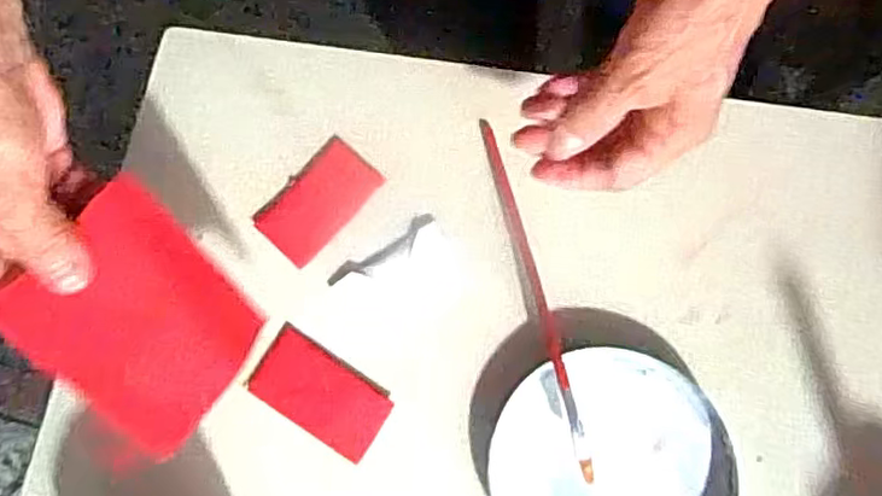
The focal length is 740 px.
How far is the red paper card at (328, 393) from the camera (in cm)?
42.9
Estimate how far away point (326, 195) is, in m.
0.453
